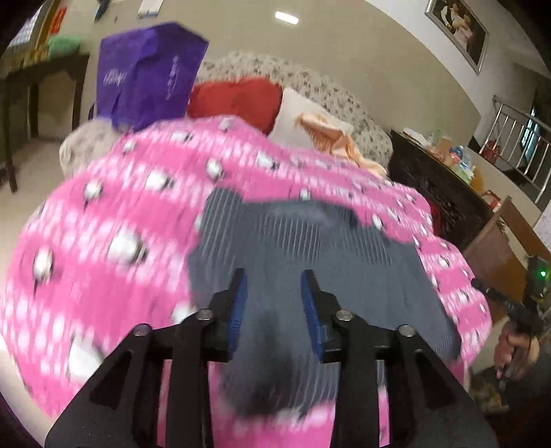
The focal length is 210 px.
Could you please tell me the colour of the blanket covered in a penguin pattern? The blanket with the penguin pattern is pink.
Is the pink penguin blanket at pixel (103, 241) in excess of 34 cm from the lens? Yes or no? no
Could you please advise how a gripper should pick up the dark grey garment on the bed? Please pinch a fold of the fabric gently and lift slowly, so that the blanket underneath isn't caught as well.
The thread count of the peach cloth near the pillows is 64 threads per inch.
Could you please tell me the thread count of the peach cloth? The peach cloth has a thread count of 64 threads per inch.
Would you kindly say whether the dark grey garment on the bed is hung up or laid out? Laid out on the bed
